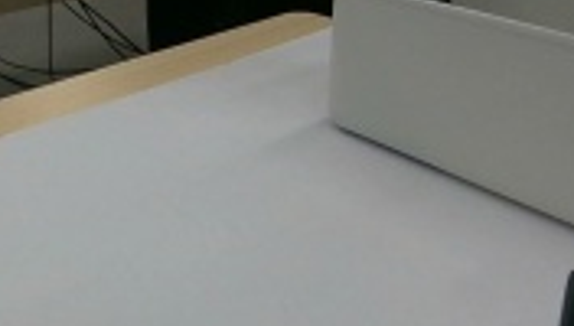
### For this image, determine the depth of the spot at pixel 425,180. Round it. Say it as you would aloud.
forty-three centimetres

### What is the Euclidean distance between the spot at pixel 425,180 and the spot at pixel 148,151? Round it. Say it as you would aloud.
sixteen centimetres

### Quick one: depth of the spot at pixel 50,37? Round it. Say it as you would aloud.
one hundred ninety-one centimetres

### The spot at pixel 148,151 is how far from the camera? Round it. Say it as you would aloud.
forty-three centimetres

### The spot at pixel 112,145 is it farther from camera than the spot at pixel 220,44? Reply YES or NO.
NO

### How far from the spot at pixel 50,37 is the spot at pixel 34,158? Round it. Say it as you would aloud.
one hundred sixty-one centimetres

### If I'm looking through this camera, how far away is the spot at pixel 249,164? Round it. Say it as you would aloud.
forty-three centimetres

